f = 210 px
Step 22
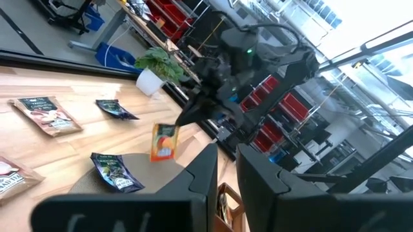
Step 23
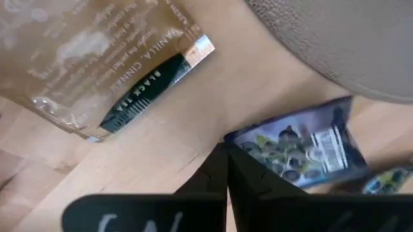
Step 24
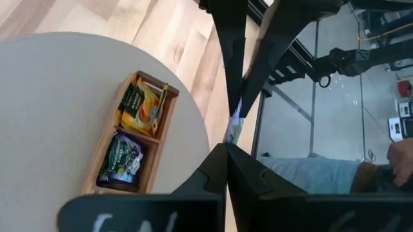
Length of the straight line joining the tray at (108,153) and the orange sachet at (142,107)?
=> 3.1 inches
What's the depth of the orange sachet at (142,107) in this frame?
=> 11.7 inches
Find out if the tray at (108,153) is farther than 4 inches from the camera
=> Yep
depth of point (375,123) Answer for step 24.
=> 155.3 inches
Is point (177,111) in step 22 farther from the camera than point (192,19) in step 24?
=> Yep
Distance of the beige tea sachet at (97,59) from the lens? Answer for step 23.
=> 2.6 inches
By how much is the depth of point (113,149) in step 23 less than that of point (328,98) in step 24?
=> 109.5 inches
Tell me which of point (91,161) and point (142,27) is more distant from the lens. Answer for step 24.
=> Point (142,27)
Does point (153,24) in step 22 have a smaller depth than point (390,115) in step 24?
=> Yep
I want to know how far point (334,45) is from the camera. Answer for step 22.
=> 145.4 inches
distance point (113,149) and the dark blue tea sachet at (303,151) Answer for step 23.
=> 3.3 inches
